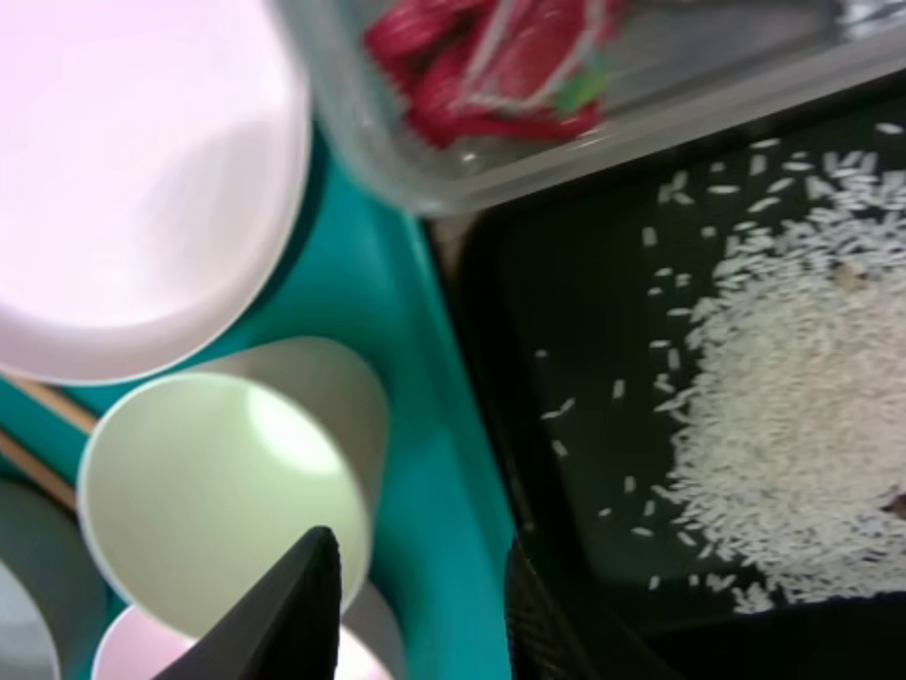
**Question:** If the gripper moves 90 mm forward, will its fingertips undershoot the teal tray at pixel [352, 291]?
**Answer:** yes

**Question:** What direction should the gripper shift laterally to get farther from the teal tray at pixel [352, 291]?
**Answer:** right

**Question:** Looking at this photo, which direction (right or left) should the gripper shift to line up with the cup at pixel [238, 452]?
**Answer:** left

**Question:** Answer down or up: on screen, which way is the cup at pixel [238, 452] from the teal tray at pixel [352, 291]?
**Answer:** down

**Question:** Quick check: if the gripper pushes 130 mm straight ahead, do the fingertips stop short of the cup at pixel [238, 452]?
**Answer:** no

